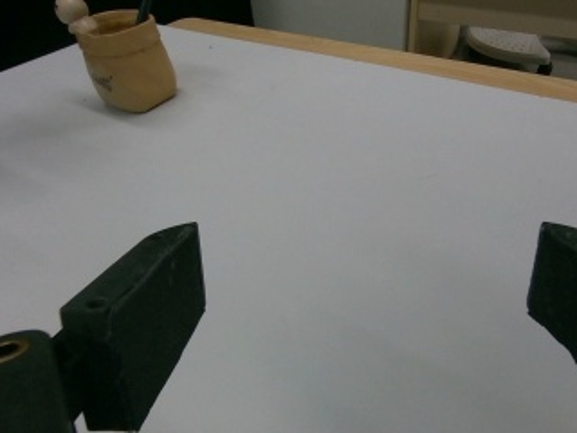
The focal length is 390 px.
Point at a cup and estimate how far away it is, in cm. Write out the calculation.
Location: (130, 71)
Edge pixels: (91, 74), (163, 46)
Size in the image = sqrt((163 - 91)^2 + (74 - 46)^2) = 77 px
Actual size: about 7.1 cm
Depth = focal length * actual size / size in the image = 390 * 7.1 / 77 = 36.0 cm
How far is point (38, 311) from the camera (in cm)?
22.1
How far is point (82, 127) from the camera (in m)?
0.378
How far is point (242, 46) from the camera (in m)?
0.510
